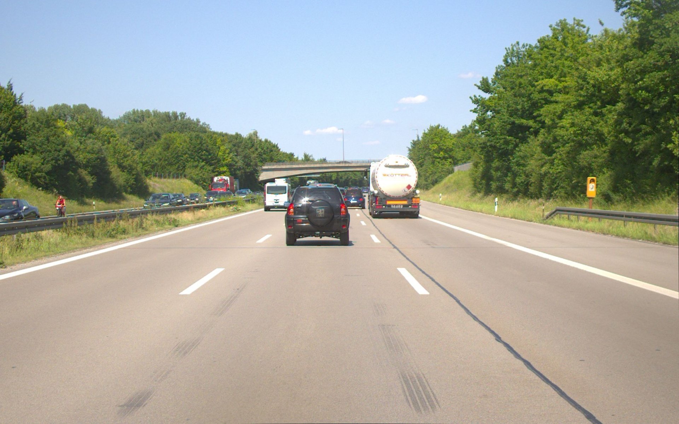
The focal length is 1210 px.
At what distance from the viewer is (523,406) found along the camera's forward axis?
871cm

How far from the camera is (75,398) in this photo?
8.93m

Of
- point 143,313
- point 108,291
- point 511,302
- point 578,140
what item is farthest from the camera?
point 578,140

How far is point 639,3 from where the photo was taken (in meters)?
53.0

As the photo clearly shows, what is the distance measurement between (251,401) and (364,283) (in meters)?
10.8

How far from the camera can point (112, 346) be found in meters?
12.0

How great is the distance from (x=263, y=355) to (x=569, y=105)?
64.4 metres

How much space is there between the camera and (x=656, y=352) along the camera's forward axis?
453 inches

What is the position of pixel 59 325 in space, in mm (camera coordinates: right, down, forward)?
(-3167, 1335, 13820)

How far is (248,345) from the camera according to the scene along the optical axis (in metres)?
12.0

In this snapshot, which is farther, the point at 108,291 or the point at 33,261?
the point at 33,261

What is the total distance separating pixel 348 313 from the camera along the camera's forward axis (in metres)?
15.2

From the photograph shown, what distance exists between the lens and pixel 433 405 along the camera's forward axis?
8636mm

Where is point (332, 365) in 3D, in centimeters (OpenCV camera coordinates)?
(-4, 138, 1063)

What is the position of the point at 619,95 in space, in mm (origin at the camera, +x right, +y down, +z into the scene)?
(14831, -5843, 63790)

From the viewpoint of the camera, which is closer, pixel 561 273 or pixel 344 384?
pixel 344 384

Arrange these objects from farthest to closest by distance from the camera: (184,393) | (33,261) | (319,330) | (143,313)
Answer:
(33,261)
(143,313)
(319,330)
(184,393)

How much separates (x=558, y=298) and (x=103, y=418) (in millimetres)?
10177

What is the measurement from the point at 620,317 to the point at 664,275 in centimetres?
750

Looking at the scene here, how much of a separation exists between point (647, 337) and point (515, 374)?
9.92ft

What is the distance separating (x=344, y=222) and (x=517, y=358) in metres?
20.7

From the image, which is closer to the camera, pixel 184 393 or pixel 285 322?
pixel 184 393

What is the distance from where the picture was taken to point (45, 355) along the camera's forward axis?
1129 centimetres
